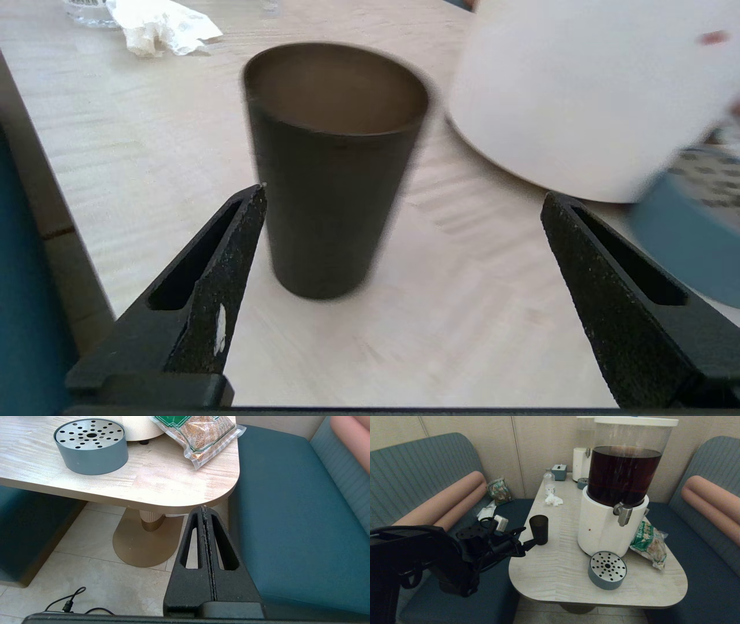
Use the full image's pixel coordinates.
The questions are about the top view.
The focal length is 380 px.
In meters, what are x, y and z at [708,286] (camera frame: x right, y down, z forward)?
(0.238, 0.052, 0.265)

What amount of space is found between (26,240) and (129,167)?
40.1 centimetres

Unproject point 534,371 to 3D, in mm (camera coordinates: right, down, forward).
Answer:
(86, 83, 198)

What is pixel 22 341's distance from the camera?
1.358 ft

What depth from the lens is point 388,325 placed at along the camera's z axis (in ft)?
0.670

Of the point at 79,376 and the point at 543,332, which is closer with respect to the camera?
the point at 79,376

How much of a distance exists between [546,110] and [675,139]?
0.098 metres

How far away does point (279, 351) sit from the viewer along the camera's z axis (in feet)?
0.605

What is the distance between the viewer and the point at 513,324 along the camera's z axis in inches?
8.57

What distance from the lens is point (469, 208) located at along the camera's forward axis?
287mm

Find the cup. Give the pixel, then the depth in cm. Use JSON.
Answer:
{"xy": [329, 191], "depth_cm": 15.3}

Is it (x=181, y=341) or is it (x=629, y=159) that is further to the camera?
(x=629, y=159)

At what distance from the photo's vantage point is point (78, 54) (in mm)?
356

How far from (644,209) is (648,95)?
90mm

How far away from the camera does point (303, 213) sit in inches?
6.49

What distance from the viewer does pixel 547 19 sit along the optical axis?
24.8cm

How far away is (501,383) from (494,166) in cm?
19.7

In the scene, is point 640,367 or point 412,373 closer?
point 640,367
